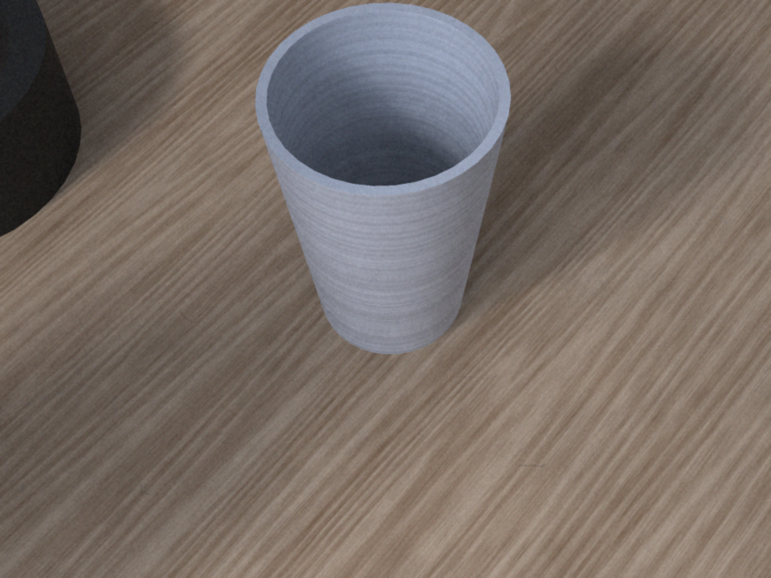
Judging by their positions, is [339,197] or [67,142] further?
[67,142]

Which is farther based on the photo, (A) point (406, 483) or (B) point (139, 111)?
(B) point (139, 111)

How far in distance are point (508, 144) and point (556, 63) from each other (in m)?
0.04

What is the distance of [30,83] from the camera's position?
1.254ft

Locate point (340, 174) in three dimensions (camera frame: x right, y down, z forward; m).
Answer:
(-0.014, -0.037, 0.367)

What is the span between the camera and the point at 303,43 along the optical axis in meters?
0.32

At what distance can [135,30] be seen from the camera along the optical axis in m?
0.46

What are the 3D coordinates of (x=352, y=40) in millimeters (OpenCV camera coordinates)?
(-10, -71, 330)

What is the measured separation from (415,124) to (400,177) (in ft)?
0.08

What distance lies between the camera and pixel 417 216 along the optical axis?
0.984 ft

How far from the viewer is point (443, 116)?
13.64 inches

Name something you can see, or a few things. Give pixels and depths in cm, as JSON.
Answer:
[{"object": "cup", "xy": [380, 131], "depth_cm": 36.0}]

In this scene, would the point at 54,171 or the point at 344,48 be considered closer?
the point at 344,48

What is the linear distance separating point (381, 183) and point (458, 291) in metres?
0.05

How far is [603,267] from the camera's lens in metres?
0.39

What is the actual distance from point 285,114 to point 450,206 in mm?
58

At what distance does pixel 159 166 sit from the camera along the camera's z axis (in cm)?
42.3

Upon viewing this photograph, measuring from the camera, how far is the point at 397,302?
1.126 ft
